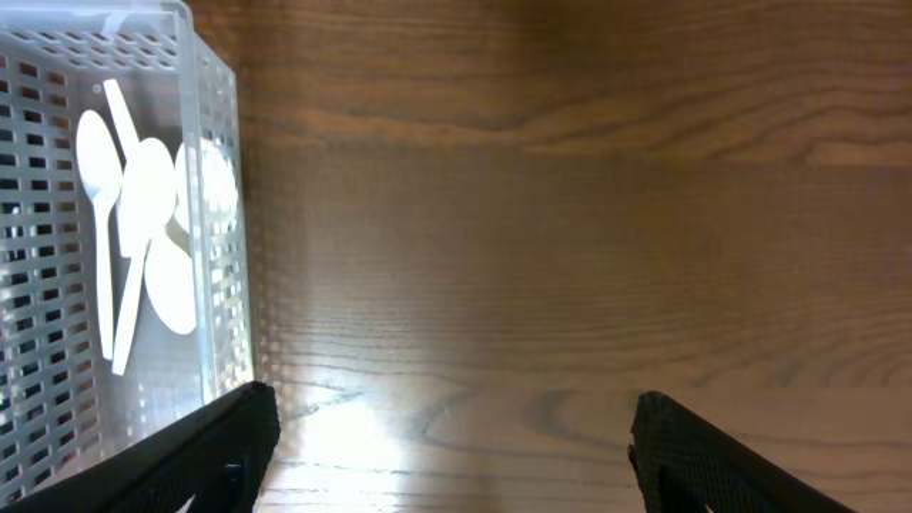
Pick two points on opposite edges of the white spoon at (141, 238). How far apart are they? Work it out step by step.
Real span ≈ 16.4 cm
Edges: (123, 372), (156, 140)
Apparent span = √((156 - 123)² + (372 - 140)²) = 234 px
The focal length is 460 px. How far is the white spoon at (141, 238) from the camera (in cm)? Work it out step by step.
Depth = focal length · real span / apparent span = 460 · 16.4 / 234 = 32.2 cm
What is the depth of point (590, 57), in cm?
33.3
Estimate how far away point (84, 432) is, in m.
0.318
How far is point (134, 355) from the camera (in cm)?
32.8
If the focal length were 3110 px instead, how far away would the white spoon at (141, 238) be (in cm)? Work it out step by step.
Depth = focal length · real span / apparent span = 3110 · 16.4 / 234 = 218.0 cm
